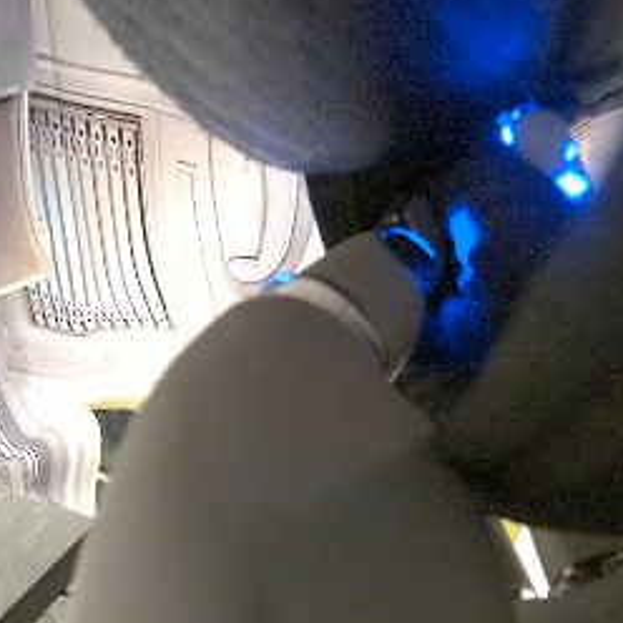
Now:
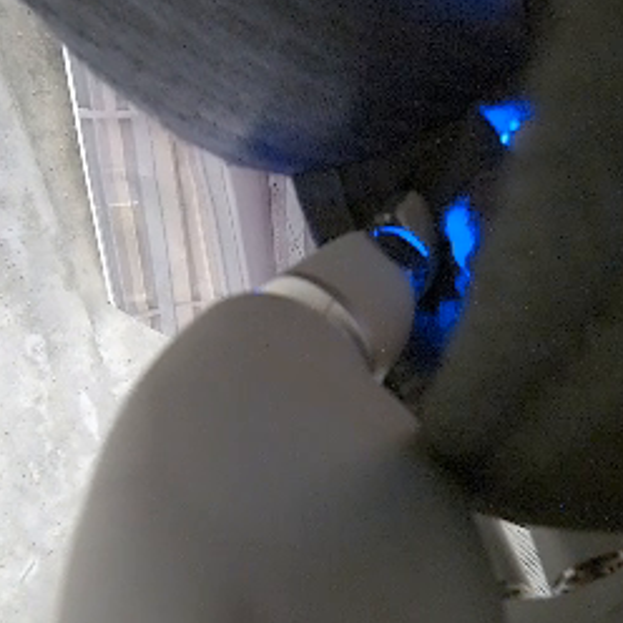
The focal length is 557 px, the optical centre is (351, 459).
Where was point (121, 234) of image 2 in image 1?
out of view
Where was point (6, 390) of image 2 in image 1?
out of view
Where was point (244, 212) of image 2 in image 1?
out of view
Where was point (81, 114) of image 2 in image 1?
out of view
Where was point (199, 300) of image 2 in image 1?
out of view
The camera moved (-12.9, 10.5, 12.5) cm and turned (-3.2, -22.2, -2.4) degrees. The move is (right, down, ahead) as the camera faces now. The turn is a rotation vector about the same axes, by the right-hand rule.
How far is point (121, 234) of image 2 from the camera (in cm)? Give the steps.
Same point in image 1: out of view, so can't triangulate
Depth by eye ≈ 79.0 cm
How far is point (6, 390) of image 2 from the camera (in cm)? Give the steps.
Same point in image 1: out of view, so can't triangulate
Depth by eye ≈ 81.6 cm
